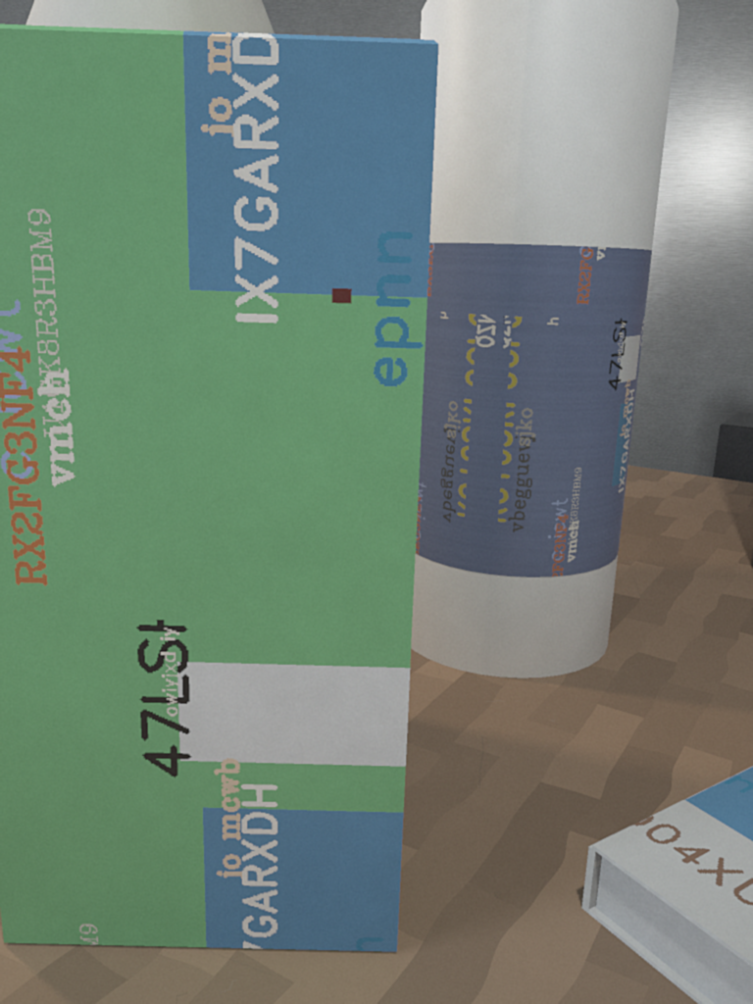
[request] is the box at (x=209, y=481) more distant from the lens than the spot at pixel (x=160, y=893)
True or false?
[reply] False.
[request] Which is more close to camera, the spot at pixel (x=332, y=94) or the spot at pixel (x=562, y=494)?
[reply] The spot at pixel (x=332, y=94).
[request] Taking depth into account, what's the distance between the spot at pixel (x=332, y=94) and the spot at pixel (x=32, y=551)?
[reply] 10 cm.
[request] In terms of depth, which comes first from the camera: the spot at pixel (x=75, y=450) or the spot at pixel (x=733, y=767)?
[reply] The spot at pixel (x=75, y=450).
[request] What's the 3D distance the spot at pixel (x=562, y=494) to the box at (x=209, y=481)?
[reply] 17 cm.
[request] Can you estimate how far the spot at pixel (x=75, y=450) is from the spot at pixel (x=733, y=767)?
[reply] 22 cm.
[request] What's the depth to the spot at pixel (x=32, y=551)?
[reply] 17 cm.
